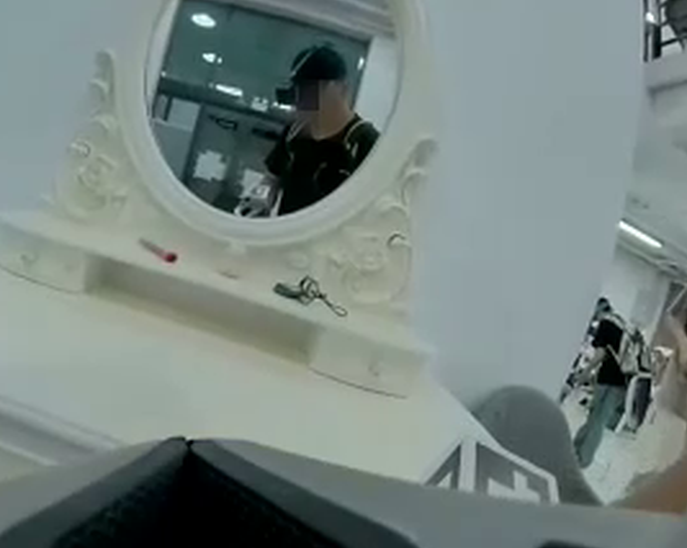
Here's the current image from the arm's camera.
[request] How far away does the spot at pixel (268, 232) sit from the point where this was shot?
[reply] 0.662 m
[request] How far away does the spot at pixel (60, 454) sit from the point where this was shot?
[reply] 0.263 m
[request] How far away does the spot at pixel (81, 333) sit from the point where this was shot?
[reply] 0.408 m
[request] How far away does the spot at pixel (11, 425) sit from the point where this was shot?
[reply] 0.238 m
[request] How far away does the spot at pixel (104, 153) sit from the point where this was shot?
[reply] 0.563 m
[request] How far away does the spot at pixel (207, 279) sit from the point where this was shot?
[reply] 0.564 m
